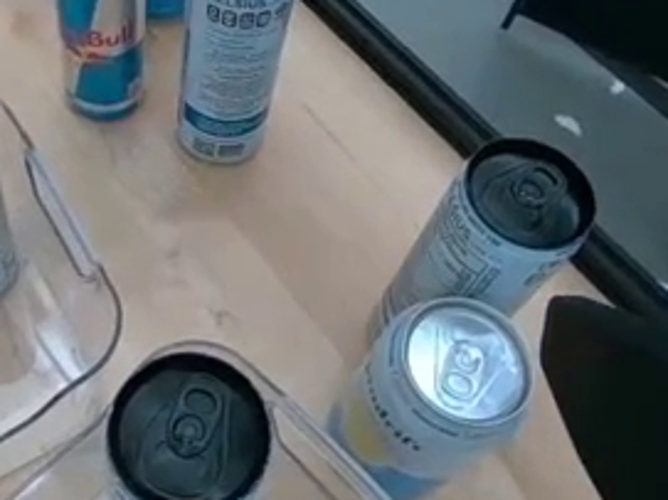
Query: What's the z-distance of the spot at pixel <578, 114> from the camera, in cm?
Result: 177.8 cm.
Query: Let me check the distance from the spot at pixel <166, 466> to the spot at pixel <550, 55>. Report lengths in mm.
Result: 1754 mm.
